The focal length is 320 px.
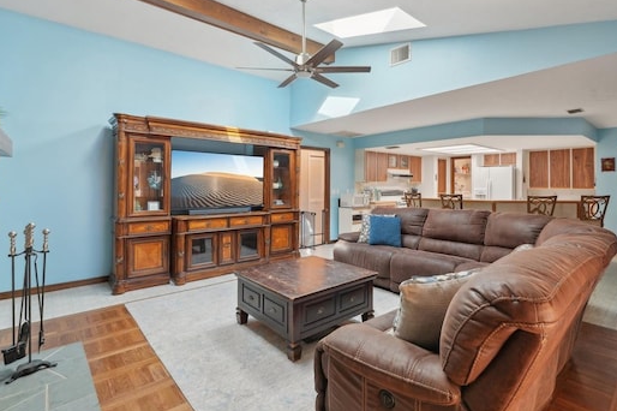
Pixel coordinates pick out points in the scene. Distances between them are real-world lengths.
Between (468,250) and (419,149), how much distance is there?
4277mm

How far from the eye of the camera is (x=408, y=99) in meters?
4.07

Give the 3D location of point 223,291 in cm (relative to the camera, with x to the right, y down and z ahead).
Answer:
(-99, 102, 400)

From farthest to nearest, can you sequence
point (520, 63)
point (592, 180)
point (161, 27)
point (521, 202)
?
1. point (592, 180)
2. point (521, 202)
3. point (161, 27)
4. point (520, 63)

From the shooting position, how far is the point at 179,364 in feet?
7.92

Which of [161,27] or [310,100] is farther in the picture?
[310,100]

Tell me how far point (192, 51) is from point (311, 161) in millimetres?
2906

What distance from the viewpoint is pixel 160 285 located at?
169 inches

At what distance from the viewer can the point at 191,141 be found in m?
4.93

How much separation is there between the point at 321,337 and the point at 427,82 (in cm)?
316

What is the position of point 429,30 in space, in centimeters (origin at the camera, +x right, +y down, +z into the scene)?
(139, -201, 349)

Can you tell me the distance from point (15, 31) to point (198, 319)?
3.78 m

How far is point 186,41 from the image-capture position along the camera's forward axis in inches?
179

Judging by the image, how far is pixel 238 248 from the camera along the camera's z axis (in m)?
4.86

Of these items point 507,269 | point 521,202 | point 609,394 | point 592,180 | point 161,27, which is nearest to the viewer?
point 507,269

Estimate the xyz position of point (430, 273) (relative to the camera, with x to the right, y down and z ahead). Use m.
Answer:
(1.32, 0.73, 3.37)

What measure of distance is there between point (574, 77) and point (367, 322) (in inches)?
134

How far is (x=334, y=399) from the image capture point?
155 cm

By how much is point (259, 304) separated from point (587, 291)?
2.21 meters

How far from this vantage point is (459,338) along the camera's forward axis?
3.39 ft

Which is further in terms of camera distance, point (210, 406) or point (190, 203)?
point (190, 203)

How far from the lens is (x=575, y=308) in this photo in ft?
4.00

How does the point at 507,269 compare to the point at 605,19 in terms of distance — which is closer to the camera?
the point at 507,269
